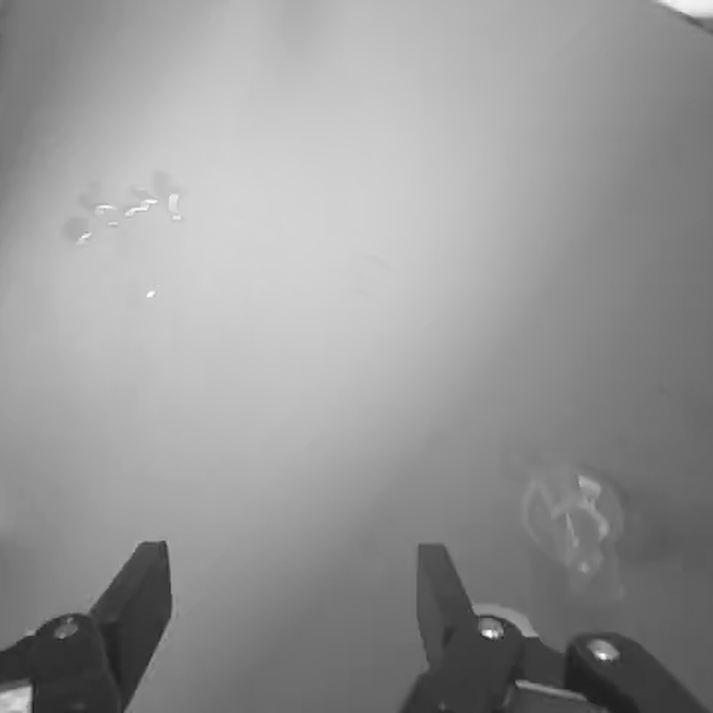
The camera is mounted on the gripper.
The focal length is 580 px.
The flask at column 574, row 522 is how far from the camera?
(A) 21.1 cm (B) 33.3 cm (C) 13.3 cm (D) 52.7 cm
(D)
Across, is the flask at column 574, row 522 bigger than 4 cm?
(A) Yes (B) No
(A)
